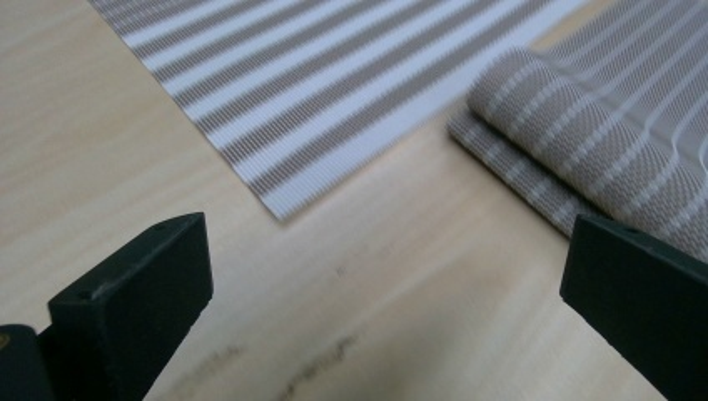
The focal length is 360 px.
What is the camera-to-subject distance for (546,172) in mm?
156

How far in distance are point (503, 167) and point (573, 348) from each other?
0.249ft

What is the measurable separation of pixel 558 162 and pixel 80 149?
21.1cm

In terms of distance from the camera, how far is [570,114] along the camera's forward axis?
143 millimetres

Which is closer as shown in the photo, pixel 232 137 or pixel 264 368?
pixel 264 368

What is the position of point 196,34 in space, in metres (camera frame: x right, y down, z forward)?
(-0.091, -0.096, 0.207)

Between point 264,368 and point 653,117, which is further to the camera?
point 653,117

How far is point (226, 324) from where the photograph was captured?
132 mm

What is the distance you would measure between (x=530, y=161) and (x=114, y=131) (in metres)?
0.19

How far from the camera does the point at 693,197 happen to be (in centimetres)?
12.6

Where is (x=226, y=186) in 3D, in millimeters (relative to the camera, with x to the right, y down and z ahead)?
(-56, -6, 160)

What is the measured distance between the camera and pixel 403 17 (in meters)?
0.22

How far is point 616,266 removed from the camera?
7.3cm

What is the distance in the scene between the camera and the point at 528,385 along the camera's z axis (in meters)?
0.13

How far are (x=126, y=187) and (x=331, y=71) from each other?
0.377 ft

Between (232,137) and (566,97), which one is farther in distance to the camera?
(232,137)

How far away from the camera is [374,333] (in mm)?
133

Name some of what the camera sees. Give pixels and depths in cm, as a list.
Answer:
- flat striped mat (334, 82): 19.1 cm
- folded mat (601, 126): 14.0 cm
